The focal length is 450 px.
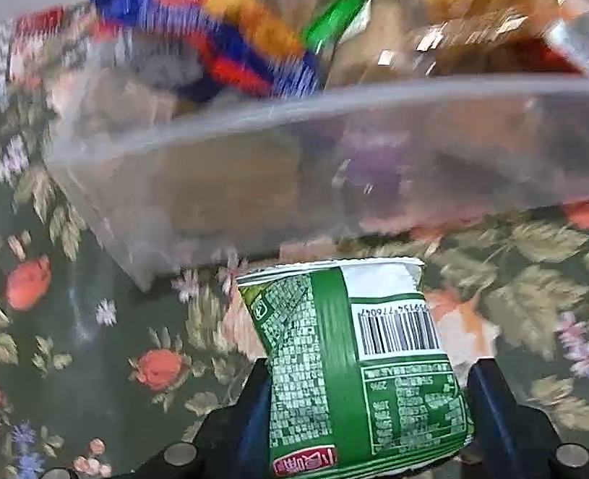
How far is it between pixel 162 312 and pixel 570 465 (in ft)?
0.48

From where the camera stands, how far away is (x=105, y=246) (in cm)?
15.0

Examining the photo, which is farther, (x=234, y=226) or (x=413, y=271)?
(x=234, y=226)

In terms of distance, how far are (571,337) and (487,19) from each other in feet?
0.38

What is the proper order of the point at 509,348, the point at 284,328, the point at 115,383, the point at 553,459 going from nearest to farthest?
the point at 553,459 → the point at 284,328 → the point at 509,348 → the point at 115,383

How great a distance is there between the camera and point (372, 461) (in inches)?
3.75

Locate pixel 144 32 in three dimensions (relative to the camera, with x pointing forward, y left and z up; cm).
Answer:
(11.0, 4.4, 5.7)

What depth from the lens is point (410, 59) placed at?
145 millimetres

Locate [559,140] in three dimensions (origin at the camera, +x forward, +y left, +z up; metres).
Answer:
(0.132, -0.091, 0.036)

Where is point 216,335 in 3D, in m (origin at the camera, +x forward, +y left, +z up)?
(0.155, 0.029, -0.034)

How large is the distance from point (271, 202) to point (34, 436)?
13.2 cm

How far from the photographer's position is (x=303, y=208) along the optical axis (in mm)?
152

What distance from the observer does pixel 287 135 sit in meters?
0.12

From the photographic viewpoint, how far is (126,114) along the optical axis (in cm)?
14.4

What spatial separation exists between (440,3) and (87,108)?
12.4 cm

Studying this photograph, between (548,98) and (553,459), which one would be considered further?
(548,98)

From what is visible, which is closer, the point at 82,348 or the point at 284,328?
the point at 284,328

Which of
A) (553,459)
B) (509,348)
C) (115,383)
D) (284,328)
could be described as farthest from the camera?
(115,383)

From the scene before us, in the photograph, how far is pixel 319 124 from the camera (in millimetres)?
118

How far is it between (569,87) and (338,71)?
0.253ft

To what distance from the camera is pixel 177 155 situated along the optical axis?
0.12 metres

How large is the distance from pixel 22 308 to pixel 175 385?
0.09m

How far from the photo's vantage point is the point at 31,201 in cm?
20.4
